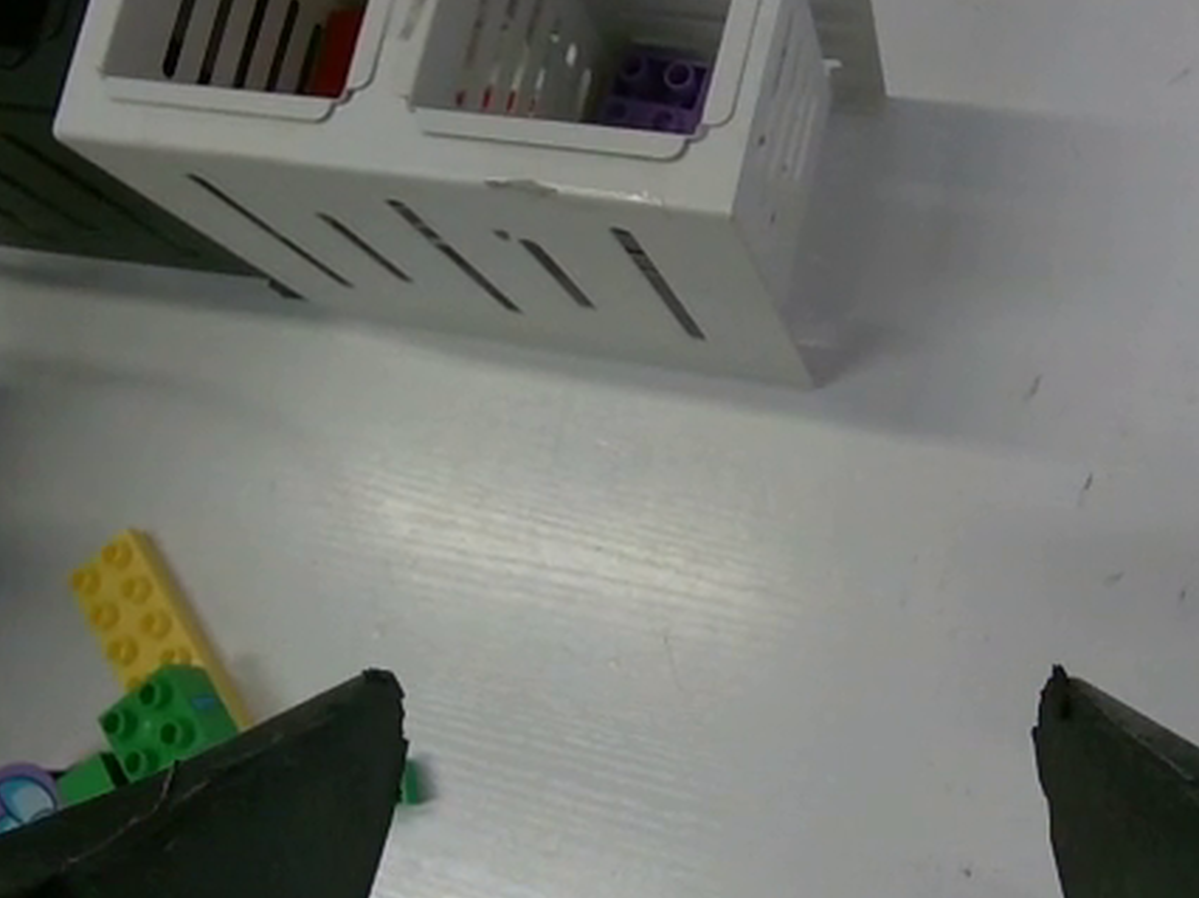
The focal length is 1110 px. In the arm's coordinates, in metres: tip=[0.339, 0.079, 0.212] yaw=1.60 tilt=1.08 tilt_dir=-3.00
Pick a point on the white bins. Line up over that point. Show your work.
White bins: at (508, 232)
Spot straight below the gripper: (882, 743)
Offset right in the picture: about -0.081 m
Offset up in the picture: about 0.127 m
Picture right, in the arm's axes = (cos(yaw), sin(yaw)) = (cos(1.60), sin(1.60)) = (-0.029, 1.000)
Picture up, in the arm's axes = (-sin(yaw), cos(yaw)) = (-1.000, -0.029)
Move = offset right * picture right + offset up * picture up = -0.081 * (-0.029, 1.000) + 0.127 * (-1.000, -0.029) = (-0.125, -0.085) m
Goal = tip + move = (0.339, 0.079) + (-0.125, -0.085) = (0.214, -0.006) m
Length of the move = sqrt((-0.125)^2 + (-0.085)^2) = 0.151 m
Lined up before the move (within 0.02 m)? 0.151 >= 0.02, so no
